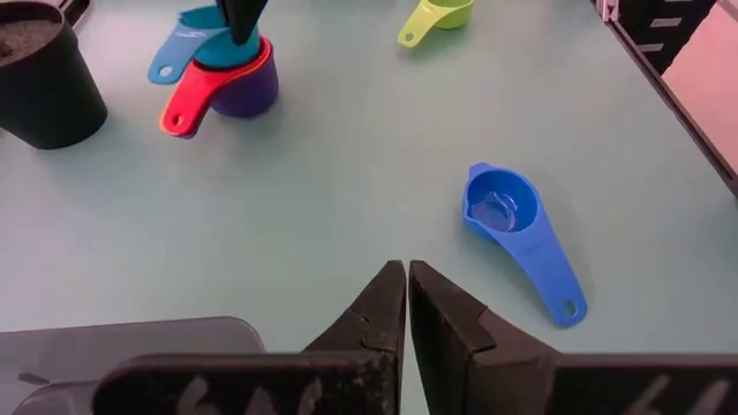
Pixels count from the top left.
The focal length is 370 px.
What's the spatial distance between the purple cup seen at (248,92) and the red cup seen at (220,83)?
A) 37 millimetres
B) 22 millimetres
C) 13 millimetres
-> A) 37 millimetres
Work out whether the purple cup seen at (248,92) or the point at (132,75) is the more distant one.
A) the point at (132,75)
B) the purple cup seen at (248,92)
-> A) the point at (132,75)
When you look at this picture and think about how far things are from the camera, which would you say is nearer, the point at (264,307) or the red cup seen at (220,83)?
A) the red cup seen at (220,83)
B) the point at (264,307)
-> B) the point at (264,307)
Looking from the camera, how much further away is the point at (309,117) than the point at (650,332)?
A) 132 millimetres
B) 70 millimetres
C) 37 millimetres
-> A) 132 millimetres
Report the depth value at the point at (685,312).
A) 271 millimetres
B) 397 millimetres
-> A) 271 millimetres
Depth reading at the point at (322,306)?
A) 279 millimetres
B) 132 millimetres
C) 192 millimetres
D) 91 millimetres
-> A) 279 millimetres
